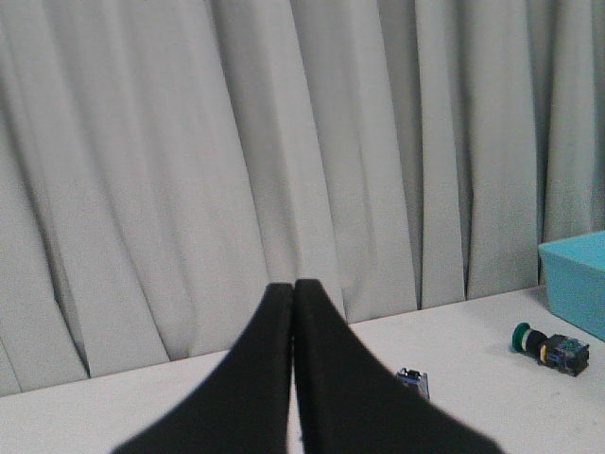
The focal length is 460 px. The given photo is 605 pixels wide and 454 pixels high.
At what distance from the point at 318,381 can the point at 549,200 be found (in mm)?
790

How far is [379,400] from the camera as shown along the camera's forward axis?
0.226 feet

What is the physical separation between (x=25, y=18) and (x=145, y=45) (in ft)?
0.433

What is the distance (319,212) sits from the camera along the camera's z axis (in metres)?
0.665

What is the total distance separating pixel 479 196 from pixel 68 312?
62.5 centimetres

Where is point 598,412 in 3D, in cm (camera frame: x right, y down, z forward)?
(31.1, 21.7, 48.9)

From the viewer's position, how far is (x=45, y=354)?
0.648 meters

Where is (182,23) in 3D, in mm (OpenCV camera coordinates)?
(-147, -224, 572)

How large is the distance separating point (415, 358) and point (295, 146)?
33.3 centimetres

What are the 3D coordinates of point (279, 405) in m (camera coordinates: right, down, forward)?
(-0.003, 0.029, 0.069)

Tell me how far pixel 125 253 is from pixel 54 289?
0.397 feet

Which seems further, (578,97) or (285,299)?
(578,97)

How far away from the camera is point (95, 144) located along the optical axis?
0.594 meters

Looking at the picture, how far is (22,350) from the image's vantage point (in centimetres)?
63.9

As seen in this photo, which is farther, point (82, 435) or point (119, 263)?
point (119, 263)

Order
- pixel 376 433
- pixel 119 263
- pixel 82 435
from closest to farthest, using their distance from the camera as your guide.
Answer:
pixel 376 433
pixel 82 435
pixel 119 263

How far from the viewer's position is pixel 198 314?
68.4cm

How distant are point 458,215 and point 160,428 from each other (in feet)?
2.337

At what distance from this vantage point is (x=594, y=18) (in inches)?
26.29

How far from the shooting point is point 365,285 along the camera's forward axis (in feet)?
2.381

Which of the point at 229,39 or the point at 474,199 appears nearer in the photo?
the point at 229,39

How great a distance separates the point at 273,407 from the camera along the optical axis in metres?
0.067

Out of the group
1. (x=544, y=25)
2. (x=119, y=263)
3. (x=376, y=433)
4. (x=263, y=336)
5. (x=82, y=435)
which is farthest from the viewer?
(x=544, y=25)
